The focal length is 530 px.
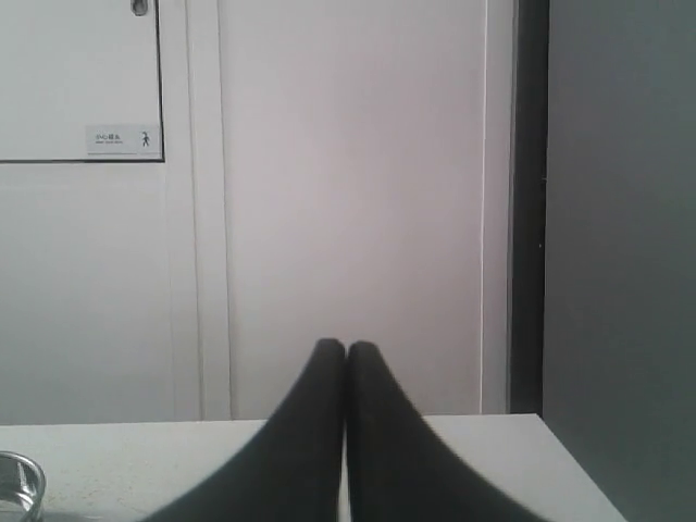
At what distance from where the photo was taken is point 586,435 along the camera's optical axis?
88.4cm

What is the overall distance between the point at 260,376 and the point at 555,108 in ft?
2.730

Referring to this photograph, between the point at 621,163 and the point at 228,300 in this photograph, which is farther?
the point at 228,300

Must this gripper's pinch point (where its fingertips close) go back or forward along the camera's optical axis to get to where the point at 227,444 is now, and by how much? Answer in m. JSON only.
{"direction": "forward", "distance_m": 0.576}

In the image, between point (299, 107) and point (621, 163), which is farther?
point (299, 107)

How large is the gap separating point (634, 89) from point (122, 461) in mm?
806

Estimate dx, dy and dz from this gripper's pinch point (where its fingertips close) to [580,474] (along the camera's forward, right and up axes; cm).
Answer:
(48.6, 26.2, -23.1)

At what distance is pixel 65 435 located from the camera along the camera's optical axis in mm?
732

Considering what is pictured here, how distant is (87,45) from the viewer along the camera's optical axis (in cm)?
111.1

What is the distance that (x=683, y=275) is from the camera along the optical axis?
61.8 cm

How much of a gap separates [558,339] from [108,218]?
94.7 centimetres

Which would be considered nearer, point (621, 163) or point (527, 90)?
point (621, 163)

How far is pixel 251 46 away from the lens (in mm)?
1123

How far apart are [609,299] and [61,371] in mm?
1113

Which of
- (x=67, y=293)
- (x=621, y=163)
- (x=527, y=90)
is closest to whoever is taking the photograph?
(x=621, y=163)

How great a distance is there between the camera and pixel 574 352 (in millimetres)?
927

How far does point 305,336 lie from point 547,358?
509 mm

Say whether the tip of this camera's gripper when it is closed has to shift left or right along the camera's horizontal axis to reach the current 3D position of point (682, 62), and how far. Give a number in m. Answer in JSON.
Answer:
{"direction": "right", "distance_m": 0.382}

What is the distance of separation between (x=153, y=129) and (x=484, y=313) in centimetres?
81.6

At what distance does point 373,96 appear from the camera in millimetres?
1138

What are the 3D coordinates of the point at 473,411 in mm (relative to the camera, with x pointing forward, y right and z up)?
(1215, 286, -388)

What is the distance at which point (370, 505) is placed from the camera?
62mm

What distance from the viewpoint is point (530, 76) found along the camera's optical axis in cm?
107.2

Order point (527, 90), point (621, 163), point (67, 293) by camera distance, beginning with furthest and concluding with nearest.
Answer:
point (67, 293) > point (527, 90) > point (621, 163)

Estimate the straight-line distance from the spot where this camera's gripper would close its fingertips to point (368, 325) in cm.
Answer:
109.1

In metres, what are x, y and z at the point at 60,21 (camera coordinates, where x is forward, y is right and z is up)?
(1.103, -0.583, 0.445)

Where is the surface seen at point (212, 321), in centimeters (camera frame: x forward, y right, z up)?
(119.8, -29.9, -18.3)
